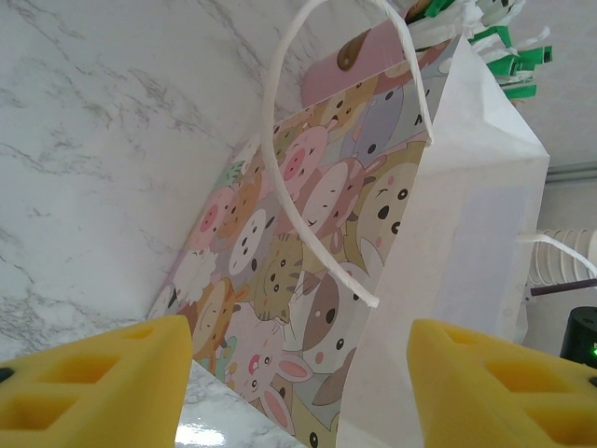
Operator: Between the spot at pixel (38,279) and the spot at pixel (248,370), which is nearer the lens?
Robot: the spot at pixel (248,370)
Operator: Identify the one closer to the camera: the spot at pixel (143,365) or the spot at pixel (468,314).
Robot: the spot at pixel (143,365)
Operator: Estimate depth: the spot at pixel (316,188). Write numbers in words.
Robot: twenty-two centimetres
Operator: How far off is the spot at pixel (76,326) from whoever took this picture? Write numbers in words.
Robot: thirty-one centimetres
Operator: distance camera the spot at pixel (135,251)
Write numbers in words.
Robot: thirty-four centimetres
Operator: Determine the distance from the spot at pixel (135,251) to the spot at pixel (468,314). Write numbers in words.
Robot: twenty-nine centimetres
